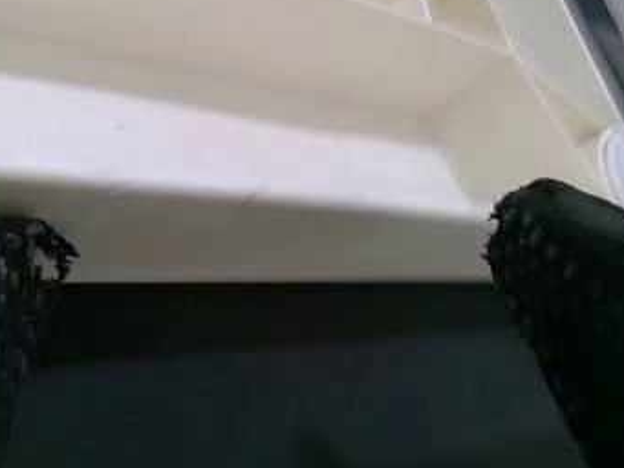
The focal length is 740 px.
Input: Which one's nearer, the spot at (x=396, y=99) or the spot at (x=293, y=114)? Tell me briefly.
Output: Going with the spot at (x=293, y=114).
Input: Which one's nearer, the spot at (x=456, y=152) or the spot at (x=388, y=52)? Tell me briefly.
Output: Going with the spot at (x=388, y=52).
Input: Which one's nearer, the spot at (x=246, y=127) or the spot at (x=582, y=222)? Tell me briefly.
Output: Going with the spot at (x=582, y=222).
